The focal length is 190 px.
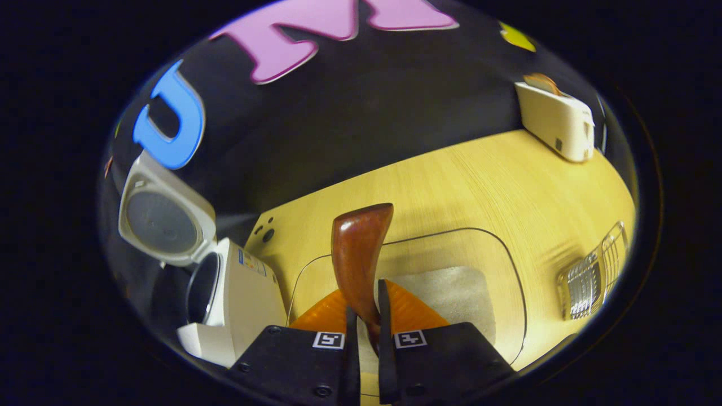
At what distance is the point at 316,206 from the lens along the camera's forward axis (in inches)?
18.88

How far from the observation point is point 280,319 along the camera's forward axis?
214 mm

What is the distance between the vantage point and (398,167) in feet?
1.366

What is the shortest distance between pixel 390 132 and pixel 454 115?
14.5cm

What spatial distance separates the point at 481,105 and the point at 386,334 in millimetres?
443

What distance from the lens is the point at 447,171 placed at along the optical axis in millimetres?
332

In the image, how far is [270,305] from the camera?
0.707 feet

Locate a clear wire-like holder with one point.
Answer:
(592, 270)

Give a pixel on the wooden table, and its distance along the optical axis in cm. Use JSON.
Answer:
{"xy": [479, 181], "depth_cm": 27.7}

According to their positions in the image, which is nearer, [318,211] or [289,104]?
[289,104]

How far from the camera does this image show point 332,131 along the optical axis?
318mm

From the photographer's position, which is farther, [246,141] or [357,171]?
[357,171]

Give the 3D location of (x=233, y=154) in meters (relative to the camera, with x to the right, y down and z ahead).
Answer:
(-0.288, -0.136, 0.309)

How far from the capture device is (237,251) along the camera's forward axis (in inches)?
8.98

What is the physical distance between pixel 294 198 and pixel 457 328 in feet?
1.786

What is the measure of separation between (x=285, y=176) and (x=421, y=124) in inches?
13.69

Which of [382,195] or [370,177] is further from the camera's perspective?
[370,177]

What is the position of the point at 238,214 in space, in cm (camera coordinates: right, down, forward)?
(-44.8, 2.7, 54.4)

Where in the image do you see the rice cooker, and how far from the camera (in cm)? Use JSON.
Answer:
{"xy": [242, 293], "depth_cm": 17.6}

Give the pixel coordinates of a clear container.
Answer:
[507, 265]

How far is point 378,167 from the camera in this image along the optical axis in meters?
0.427

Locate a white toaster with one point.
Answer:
(555, 118)

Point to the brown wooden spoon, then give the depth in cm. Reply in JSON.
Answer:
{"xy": [359, 254], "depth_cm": 8.3}
